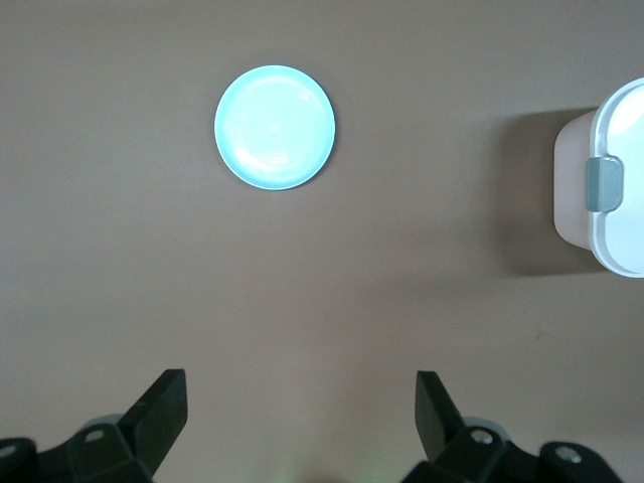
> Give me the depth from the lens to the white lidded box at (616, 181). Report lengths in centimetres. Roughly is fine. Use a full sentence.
In camera coordinates, the white lidded box at (616, 181) has a depth of 46 centimetres.
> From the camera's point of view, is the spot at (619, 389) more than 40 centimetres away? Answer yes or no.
yes
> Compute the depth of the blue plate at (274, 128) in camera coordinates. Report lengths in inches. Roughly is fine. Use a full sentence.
The distance between the lens and the blue plate at (274, 128) is 24 inches.
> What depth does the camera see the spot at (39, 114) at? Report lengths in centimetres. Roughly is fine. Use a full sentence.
The camera is separated from the spot at (39, 114) by 62 centimetres.
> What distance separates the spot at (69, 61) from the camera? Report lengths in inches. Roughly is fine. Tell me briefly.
The spot at (69, 61) sits 24 inches from the camera.
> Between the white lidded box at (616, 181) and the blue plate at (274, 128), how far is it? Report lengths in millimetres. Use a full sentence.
Measured point to point, the blue plate at (274, 128) and the white lidded box at (616, 181) are 463 millimetres apart.
